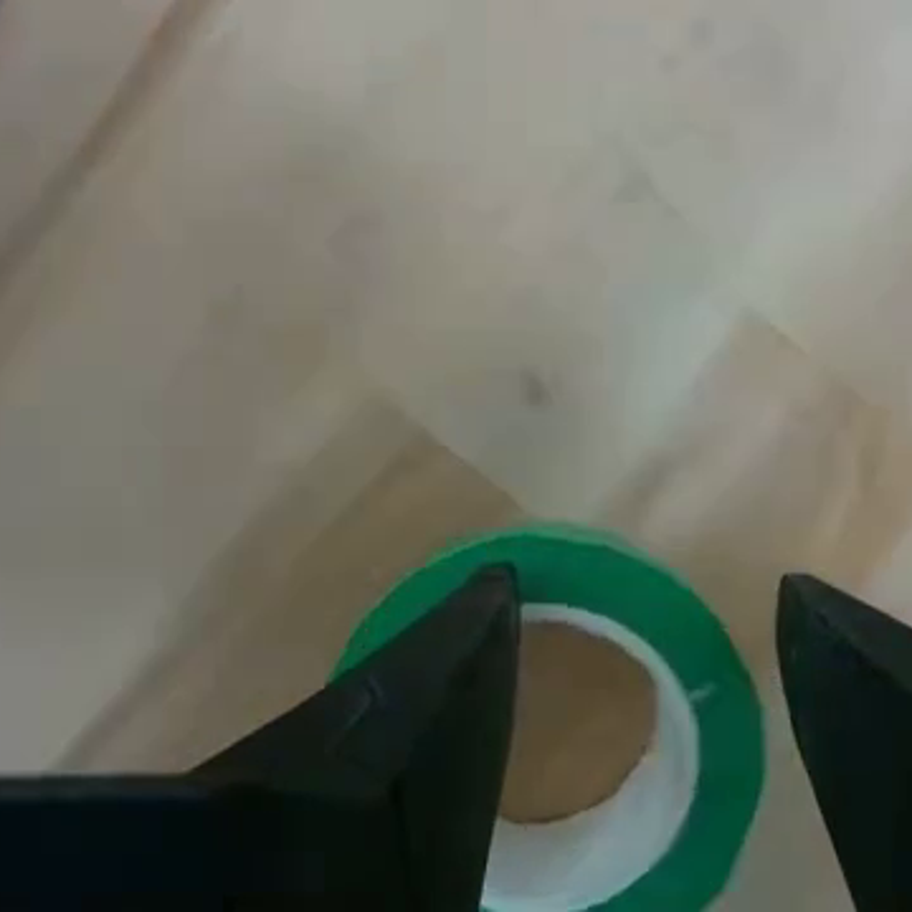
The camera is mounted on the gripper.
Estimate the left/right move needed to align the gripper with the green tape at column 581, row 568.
left by 0.9 cm
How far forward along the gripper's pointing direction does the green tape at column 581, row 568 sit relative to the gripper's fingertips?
0.7 cm
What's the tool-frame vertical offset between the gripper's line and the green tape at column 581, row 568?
up by 0.2 cm
